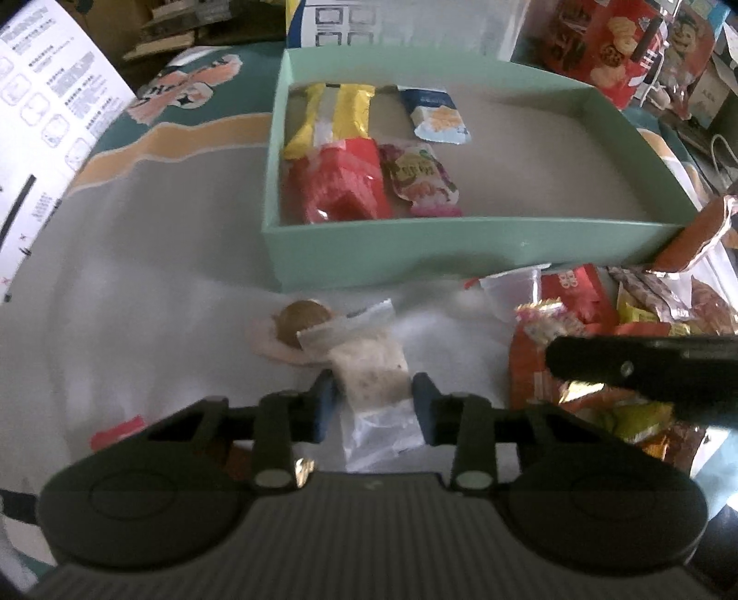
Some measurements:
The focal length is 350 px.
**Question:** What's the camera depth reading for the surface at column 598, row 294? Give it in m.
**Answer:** 0.202 m

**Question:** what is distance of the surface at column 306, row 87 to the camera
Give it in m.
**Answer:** 0.293 m

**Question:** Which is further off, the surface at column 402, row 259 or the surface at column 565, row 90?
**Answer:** the surface at column 565, row 90

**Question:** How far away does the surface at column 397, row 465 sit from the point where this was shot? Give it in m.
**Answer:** 0.151 m

